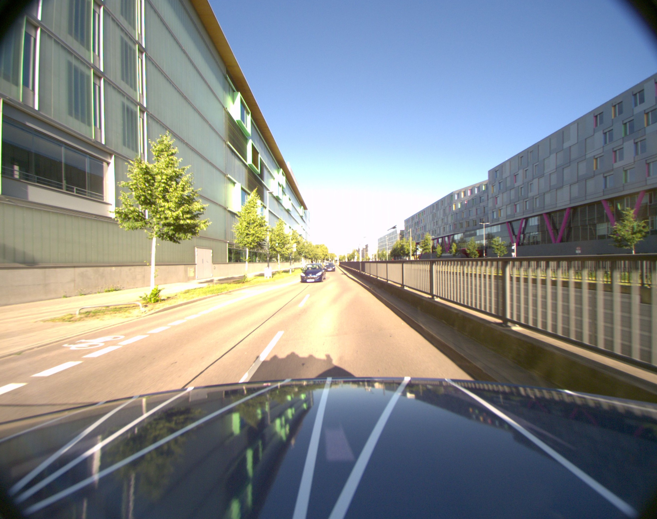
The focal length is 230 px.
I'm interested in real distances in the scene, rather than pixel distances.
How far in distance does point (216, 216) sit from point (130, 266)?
1082cm

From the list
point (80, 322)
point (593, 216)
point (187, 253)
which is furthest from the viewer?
point (593, 216)

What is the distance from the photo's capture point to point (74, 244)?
10.3 meters

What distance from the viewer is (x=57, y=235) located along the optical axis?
9.65 meters

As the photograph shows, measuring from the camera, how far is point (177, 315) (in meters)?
8.12

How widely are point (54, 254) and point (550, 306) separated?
868 inches

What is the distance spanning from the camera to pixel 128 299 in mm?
10583

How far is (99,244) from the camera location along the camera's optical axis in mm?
11481

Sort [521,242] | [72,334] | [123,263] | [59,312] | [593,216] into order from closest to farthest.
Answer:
[72,334], [59,312], [123,263], [593,216], [521,242]

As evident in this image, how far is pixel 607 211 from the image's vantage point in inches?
1541

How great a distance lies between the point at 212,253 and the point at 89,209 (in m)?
11.0

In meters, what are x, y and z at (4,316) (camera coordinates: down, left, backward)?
(1.71, 10.18, -7.21)

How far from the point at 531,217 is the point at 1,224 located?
74.8 meters

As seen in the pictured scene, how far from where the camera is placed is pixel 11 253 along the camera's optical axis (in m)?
8.29

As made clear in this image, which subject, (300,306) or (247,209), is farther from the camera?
(247,209)

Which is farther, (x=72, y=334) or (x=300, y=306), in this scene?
(x=300, y=306)

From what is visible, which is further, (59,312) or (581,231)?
(581,231)

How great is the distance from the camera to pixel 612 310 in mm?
8466

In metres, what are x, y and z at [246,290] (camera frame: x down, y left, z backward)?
(1.85, 5.38, -14.89)

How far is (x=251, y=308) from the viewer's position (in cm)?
884

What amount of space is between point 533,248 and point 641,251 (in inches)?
733

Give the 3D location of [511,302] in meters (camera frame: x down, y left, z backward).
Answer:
(2.32, -10.34, -13.11)

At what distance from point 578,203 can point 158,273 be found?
215ft
